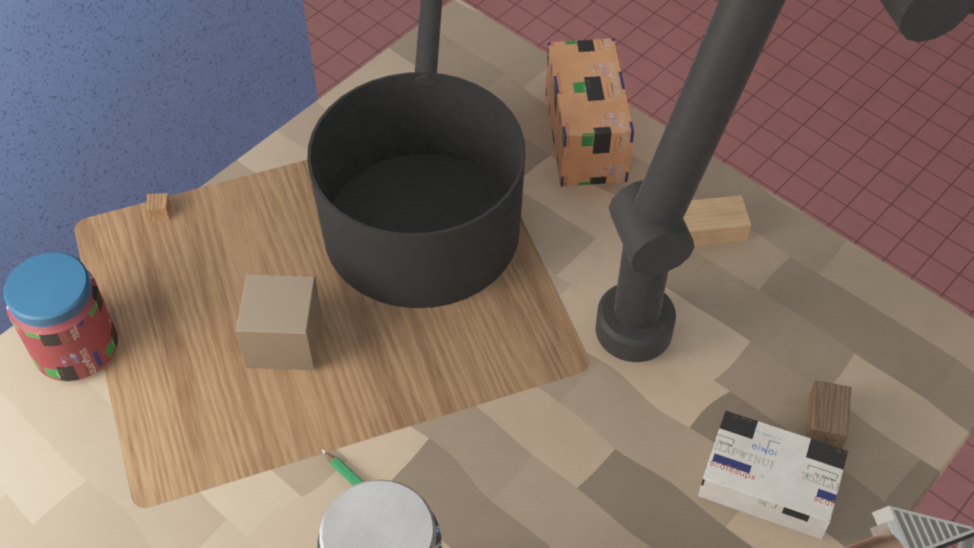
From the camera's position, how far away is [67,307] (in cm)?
107.6

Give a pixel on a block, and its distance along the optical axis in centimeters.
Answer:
[829,413], 109.8 centimeters

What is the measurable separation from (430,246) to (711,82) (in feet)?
1.048

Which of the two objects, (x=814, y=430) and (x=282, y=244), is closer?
(x=814, y=430)

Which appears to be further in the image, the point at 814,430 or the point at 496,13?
the point at 496,13

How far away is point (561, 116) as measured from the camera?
1.241 meters

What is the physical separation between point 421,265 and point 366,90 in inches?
7.59

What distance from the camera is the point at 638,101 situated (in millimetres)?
2397

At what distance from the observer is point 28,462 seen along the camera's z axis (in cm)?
110.3

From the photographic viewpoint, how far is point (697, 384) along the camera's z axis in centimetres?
114.8

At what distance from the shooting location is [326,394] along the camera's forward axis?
114.3cm

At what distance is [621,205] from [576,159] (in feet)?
0.700

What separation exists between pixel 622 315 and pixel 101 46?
2.446ft

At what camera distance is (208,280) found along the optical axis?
121.8 centimetres

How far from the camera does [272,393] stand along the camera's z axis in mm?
1144

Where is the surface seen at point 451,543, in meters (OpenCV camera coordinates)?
(-0.029, 0.224, 1.058)

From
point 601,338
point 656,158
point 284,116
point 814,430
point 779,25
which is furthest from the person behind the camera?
point 779,25

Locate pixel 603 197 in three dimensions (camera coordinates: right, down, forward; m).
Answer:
(0.117, -0.077, 1.278)
